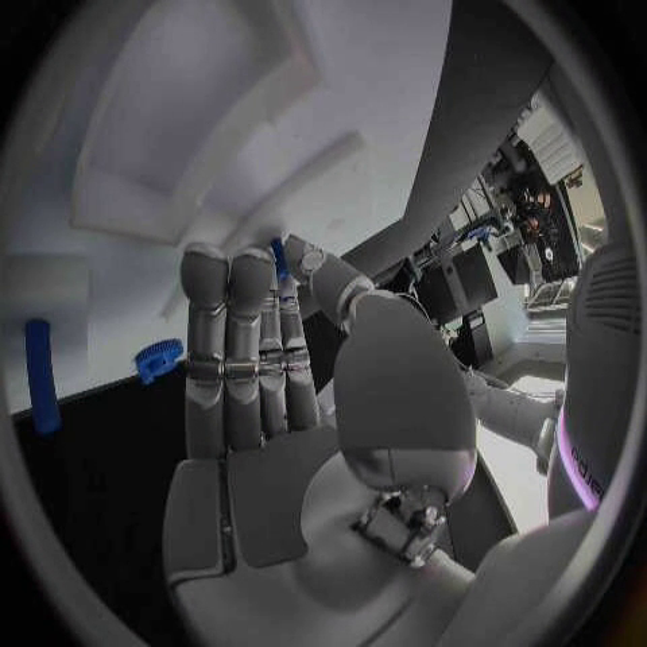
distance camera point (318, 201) 10.6 centimetres
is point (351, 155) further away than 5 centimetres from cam yep
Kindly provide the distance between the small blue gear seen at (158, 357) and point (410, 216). 35.6 centimetres
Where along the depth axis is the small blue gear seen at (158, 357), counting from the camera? 15.7 centimetres
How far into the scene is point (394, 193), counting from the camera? 13.9 centimetres
